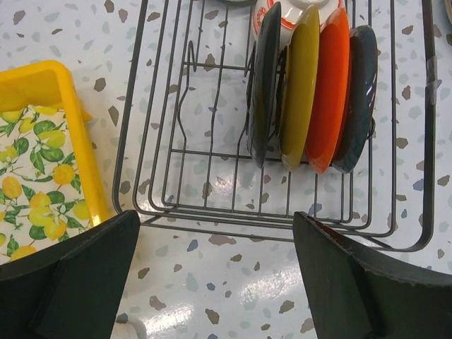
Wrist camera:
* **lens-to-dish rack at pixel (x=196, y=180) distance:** 12.8 in
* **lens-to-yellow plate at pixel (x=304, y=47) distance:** 8.0 in
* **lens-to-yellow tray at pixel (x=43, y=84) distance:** 11.5 in
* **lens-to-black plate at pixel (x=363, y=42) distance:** 8.8 in
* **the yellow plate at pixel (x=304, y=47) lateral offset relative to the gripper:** right by 2.5 in
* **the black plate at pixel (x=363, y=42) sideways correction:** right by 4.6 in
